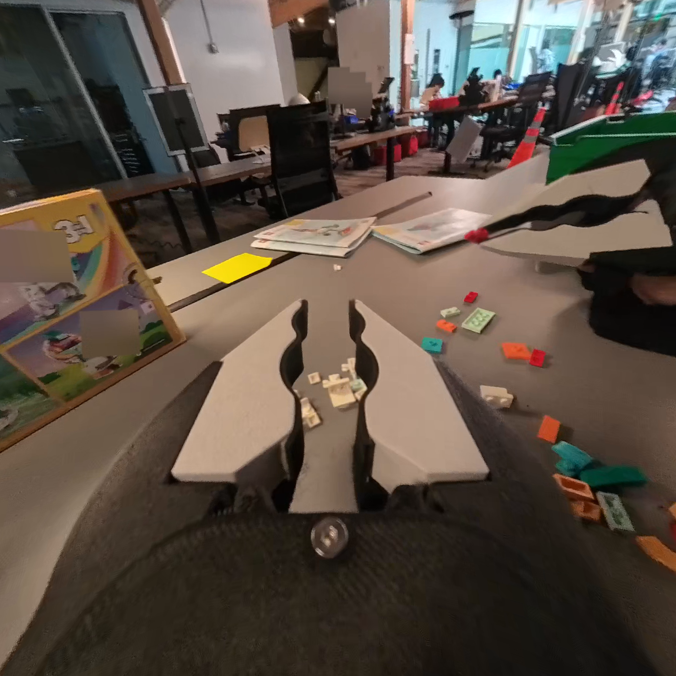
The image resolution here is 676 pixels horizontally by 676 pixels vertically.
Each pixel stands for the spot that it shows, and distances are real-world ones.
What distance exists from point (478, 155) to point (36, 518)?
19.156 ft

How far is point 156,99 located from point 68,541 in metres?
2.121

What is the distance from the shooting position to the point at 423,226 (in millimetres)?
466

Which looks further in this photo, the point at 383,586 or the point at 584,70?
the point at 584,70

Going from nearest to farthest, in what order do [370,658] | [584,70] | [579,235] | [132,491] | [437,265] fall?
1. [370,658]
2. [132,491]
3. [579,235]
4. [437,265]
5. [584,70]

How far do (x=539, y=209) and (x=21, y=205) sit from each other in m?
0.351

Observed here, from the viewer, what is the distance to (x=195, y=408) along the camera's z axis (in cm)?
7.8

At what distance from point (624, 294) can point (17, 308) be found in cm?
46.2

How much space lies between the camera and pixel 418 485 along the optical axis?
64mm

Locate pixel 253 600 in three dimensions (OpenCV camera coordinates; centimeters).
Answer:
(-1.2, 3.8, 4.4)

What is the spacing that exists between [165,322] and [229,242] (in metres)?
0.297

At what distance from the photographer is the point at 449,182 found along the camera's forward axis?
0.679 m

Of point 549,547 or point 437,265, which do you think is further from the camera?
point 437,265

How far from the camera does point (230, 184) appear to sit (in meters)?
2.427

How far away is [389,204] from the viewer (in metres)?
0.598

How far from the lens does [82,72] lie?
4154mm

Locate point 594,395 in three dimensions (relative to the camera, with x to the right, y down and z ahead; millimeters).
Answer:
(168, 37, 199)

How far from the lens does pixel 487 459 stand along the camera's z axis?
0.068 metres

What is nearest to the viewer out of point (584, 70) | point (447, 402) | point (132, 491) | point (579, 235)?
point (132, 491)

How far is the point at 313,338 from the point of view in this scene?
0.282 m

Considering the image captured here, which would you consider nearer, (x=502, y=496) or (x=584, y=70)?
(x=502, y=496)

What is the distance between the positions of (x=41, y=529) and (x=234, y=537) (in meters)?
0.206

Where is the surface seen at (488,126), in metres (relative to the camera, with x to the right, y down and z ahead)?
(2.056, -2.923, 4.064)
